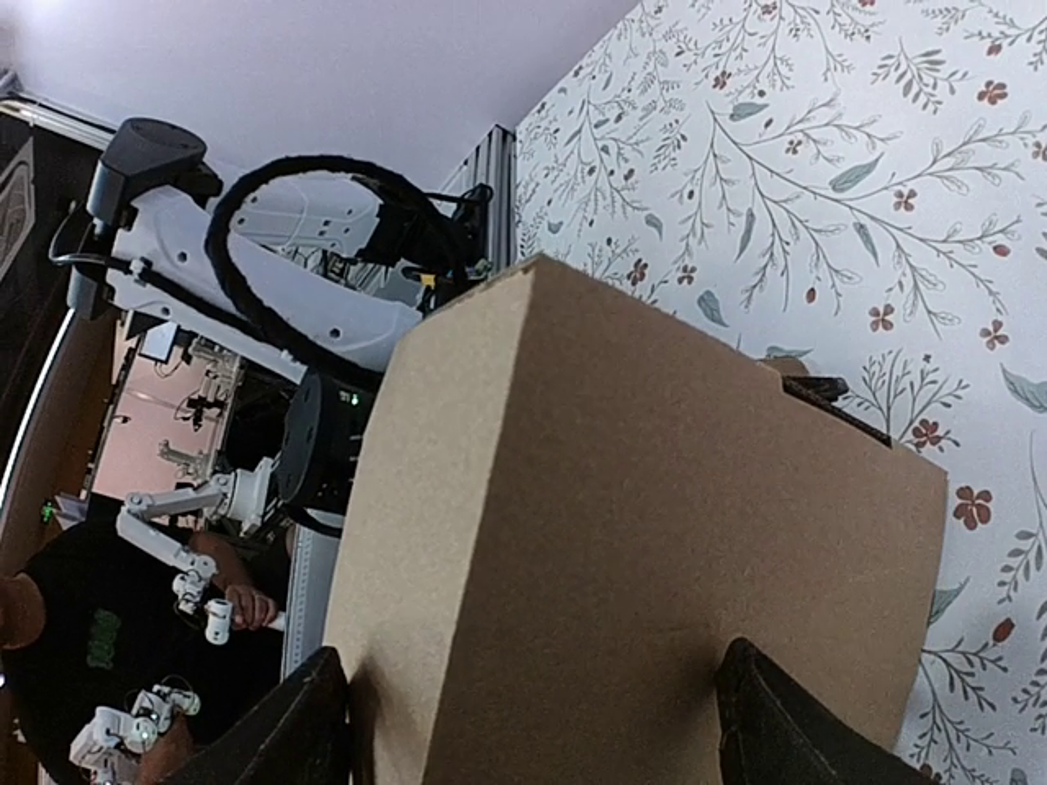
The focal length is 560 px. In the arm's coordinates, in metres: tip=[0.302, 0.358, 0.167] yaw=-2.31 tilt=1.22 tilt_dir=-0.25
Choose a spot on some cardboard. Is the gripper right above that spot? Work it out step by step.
Cardboard: at (597, 497)
Spot straight below the gripper: (532, 677)
Gap right in the image ≈ 0.029 m
Gap up in the image ≈ 0.026 m
Image right, in the arm's axes = (cos(yaw), sin(yaw)) = (cos(-2.31), sin(-2.31)) = (-0.674, -0.739)
Image up, in the arm's axes = (-sin(yaw), cos(yaw)) = (0.739, -0.674)
Move = gap right × image right + gap up × image up = 0.029 × (-0.674, -0.739) + 0.026 × (0.739, -0.674) = (0.000, -0.039) m
Target = tip + move = (0.302, 0.358) + (0.000, -0.039) = (0.302, 0.319) m
Distance to move = √(0.000² + (-0.039)²) = 0.039 m
Lined up (within 0.02 m)? 0.039 ≥ 0.02, so no
